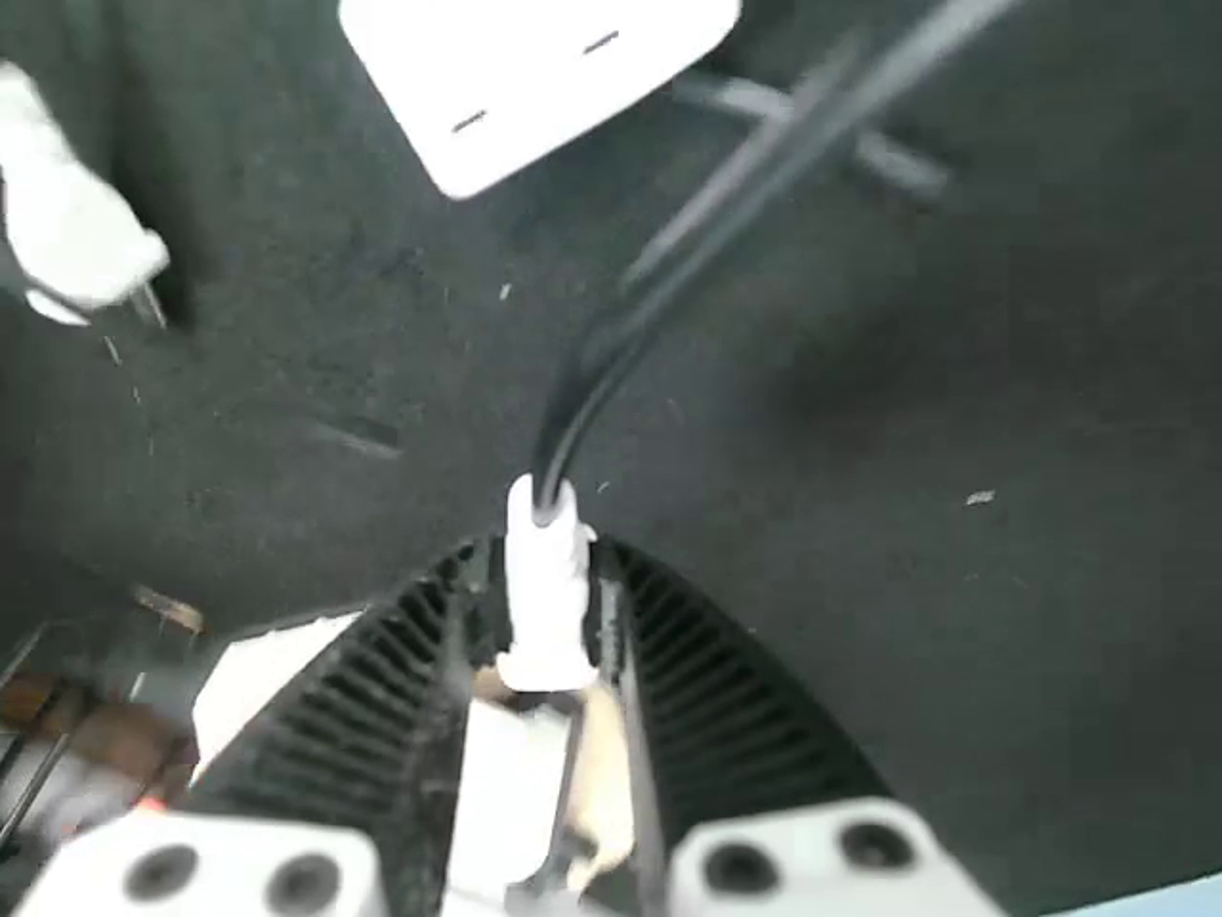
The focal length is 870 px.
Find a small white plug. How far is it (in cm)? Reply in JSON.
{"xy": [545, 554], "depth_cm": 12.4}
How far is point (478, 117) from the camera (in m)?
0.127
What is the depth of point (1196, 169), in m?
0.144
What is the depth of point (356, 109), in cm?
15.2
